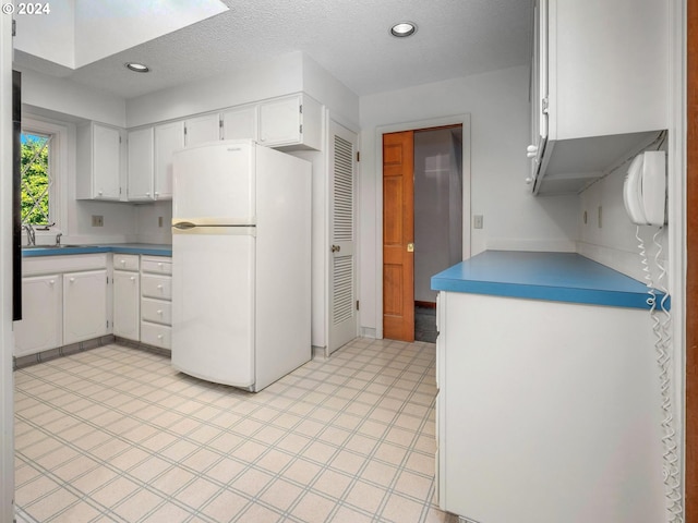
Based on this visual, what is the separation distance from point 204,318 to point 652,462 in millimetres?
2234

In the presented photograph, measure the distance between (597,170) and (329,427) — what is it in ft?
5.89

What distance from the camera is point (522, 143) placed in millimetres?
2801

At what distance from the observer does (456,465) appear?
114 cm

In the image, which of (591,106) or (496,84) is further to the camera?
(496,84)

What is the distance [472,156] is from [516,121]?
406 millimetres

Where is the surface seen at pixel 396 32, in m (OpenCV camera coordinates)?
(0.31, -1.52, 2.33)

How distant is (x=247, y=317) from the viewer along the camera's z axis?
2176 mm

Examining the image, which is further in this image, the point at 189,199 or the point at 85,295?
the point at 85,295

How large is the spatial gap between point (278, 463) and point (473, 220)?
92.8 inches

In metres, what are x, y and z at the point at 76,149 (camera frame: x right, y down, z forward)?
(-2.68, -1.10, 3.46)

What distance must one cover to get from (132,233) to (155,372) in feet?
6.89

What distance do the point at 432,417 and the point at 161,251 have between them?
2.31 metres

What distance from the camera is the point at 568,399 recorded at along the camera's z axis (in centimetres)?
98

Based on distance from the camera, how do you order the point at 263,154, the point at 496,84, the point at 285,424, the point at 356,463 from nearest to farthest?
the point at 356,463
the point at 285,424
the point at 263,154
the point at 496,84

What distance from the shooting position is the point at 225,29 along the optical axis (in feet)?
7.60

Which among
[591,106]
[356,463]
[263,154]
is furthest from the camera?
[263,154]

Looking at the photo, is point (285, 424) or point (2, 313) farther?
point (285, 424)

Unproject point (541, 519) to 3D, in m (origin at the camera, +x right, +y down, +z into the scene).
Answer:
(0.56, 0.76, 1.03)

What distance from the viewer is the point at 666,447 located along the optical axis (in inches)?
34.6

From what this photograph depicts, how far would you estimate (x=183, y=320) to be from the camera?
7.91 feet

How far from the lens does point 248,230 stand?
2156 mm

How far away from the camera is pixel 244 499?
4.40 ft
